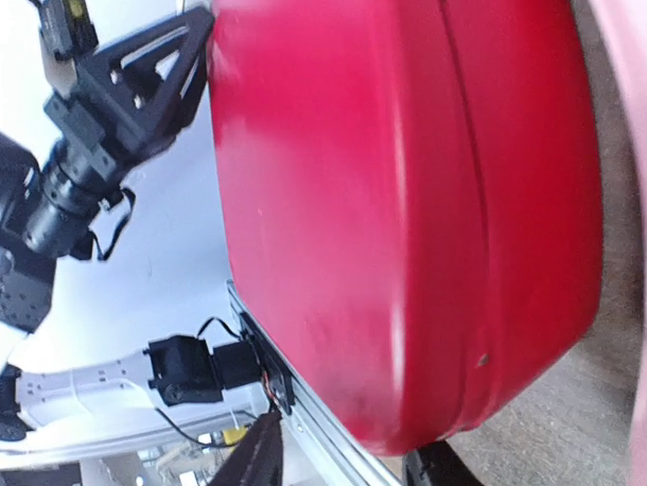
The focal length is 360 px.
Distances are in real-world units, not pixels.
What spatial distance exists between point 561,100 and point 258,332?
454 millimetres

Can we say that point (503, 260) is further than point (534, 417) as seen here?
No

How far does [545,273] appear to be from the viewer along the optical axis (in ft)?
0.21

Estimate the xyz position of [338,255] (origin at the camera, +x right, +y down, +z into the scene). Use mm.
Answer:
(3, 2, 73)

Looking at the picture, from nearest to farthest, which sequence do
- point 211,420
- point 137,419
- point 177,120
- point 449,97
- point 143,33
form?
1. point 449,97
2. point 143,33
3. point 177,120
4. point 137,419
5. point 211,420

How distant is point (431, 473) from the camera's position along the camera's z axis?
0.213 ft

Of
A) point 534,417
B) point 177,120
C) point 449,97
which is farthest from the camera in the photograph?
point 177,120

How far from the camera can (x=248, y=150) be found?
0.407 ft

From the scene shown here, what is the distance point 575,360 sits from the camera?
0.296 ft

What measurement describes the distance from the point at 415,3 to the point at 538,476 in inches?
6.28

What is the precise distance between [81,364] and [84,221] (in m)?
0.53

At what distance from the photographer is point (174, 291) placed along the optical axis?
0.62 m

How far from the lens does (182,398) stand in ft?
1.27

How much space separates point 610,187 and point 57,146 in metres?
0.28

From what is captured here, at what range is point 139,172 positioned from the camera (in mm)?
561

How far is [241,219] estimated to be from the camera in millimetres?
150

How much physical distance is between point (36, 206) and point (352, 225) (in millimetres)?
240

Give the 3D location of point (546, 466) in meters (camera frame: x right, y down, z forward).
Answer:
(0.084, 0.086, 0.101)

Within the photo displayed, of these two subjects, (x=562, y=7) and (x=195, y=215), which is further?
(x=195, y=215)

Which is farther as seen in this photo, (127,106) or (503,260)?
(127,106)

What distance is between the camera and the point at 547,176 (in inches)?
2.44

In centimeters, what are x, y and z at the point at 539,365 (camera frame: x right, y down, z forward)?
(4.9, 2.9, 6.9)

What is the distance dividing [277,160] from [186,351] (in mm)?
390
